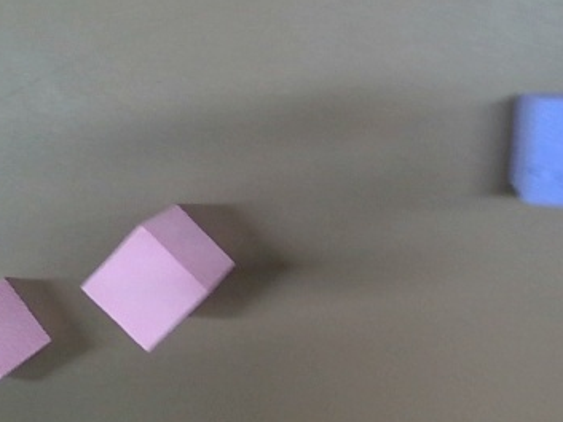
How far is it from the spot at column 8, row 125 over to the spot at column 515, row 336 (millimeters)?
Approximately 386 mm
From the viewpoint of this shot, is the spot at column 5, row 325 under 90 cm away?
Yes
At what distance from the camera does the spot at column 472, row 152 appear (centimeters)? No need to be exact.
Approximately 39 cm
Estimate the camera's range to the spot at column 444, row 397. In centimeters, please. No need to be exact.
Approximately 44 cm
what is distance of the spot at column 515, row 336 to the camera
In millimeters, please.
Approximately 413 mm
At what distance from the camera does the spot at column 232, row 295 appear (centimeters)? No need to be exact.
Approximately 45 cm
